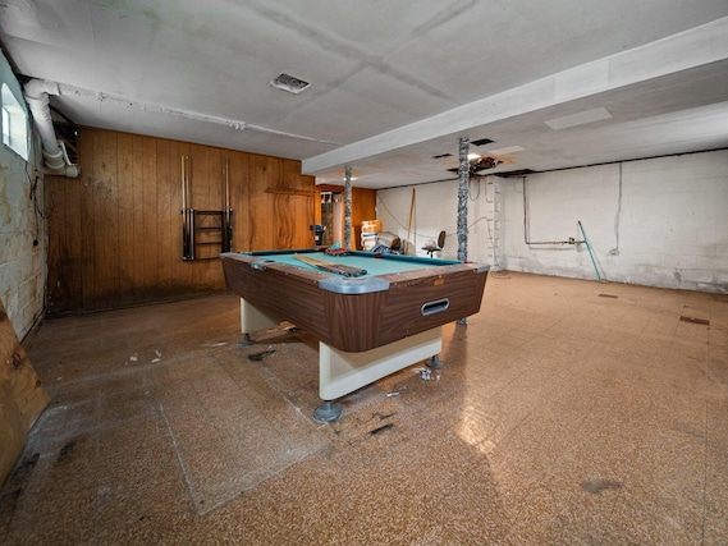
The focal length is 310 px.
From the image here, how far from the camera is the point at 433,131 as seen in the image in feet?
12.5

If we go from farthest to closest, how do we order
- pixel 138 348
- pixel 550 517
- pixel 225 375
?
pixel 138 348 > pixel 225 375 > pixel 550 517

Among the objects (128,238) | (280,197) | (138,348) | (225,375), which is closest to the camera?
(225,375)

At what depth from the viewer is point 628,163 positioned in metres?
5.65

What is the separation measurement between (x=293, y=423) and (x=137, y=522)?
0.73 m

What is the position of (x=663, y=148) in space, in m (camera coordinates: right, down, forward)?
(4.84, -2.00, 4.84)

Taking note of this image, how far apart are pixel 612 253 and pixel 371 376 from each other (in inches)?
250

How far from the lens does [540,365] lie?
246cm

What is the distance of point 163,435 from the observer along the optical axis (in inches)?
66.1

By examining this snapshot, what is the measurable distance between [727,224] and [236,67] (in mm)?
7243

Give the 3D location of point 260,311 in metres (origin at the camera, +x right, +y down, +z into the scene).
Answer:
(-0.95, 0.36, 2.98)

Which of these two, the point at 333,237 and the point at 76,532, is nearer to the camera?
the point at 76,532

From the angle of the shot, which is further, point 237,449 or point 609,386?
point 609,386

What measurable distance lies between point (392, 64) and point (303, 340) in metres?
2.54

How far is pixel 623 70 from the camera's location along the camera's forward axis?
92.2 inches

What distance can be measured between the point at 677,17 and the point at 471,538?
314 centimetres

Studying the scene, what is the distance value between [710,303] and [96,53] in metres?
7.56

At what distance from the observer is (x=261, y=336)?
10.4 feet

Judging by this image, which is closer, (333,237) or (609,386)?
(609,386)

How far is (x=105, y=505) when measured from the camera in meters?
1.25

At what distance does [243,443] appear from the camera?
63.2 inches

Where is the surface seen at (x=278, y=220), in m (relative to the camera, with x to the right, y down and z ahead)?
(-1.58, -0.98, 5.96)

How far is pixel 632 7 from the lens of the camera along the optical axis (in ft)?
6.00
